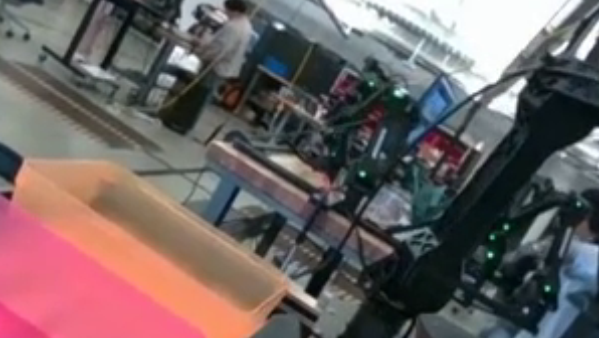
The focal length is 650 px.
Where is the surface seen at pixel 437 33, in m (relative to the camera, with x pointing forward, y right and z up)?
(4.972, 1.030, 1.002)

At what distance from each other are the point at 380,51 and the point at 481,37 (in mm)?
745

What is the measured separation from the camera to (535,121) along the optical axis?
2.344 feet

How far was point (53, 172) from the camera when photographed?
0.653 m

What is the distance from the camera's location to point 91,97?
5.150 metres

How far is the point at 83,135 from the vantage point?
4.280 meters

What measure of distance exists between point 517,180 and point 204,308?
374 mm

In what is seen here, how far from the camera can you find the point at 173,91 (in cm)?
527.7

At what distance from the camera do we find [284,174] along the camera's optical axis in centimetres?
203.4

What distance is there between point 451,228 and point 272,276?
8.55 inches

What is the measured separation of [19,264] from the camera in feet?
1.589

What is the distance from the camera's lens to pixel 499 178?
0.730 m

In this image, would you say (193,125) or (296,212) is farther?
(193,125)

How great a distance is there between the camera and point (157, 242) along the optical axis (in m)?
0.785

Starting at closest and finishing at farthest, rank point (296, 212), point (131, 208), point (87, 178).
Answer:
1. point (87, 178)
2. point (131, 208)
3. point (296, 212)

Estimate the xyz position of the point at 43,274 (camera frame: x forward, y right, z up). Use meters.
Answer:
(0.481, -0.191, -0.079)

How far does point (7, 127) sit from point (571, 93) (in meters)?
3.470

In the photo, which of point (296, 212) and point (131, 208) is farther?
point (296, 212)

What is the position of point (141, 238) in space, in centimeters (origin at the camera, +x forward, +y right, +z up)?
(78.4, -19.0, -8.5)

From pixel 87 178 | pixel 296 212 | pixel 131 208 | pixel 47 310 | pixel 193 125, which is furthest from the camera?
pixel 193 125

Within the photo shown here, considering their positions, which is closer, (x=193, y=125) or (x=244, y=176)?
(x=244, y=176)

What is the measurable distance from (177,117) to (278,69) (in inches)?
35.07

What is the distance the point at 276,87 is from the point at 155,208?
4364mm
